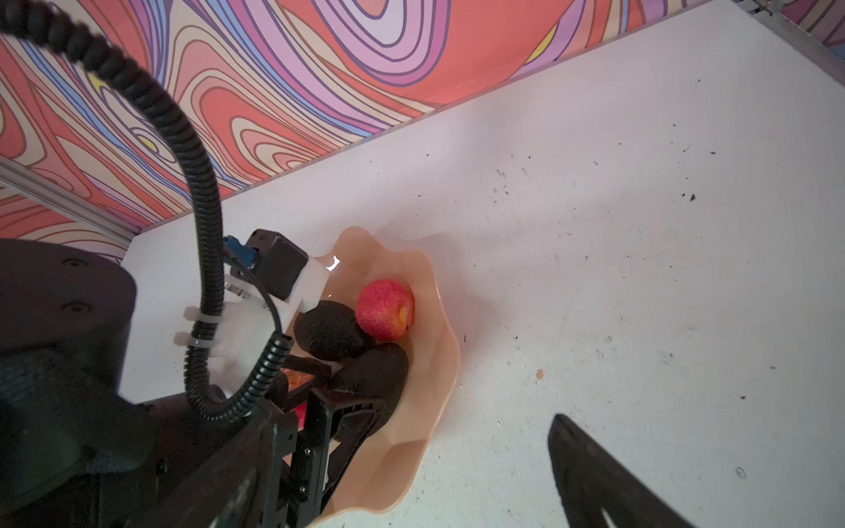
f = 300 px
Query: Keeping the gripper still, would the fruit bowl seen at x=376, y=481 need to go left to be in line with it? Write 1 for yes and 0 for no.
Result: 0
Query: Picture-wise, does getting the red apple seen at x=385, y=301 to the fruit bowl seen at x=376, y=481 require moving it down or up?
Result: down
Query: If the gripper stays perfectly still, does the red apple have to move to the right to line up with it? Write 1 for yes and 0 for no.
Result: 1
